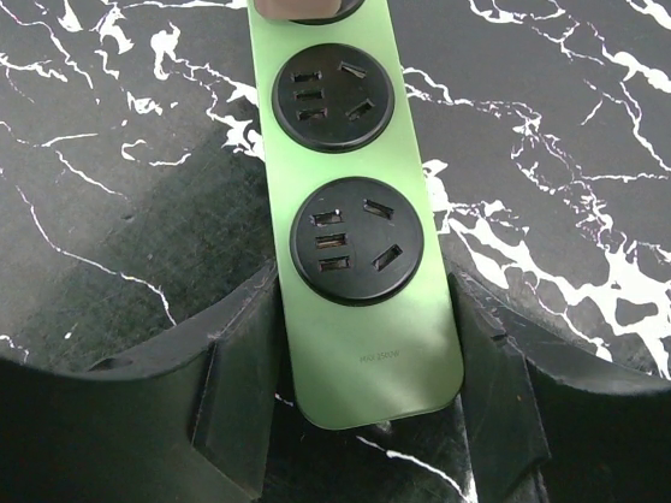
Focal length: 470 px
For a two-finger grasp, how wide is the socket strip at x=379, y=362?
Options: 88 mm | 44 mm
44 mm
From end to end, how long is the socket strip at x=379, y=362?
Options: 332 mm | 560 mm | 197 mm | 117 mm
117 mm
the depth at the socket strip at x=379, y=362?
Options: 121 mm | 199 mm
121 mm
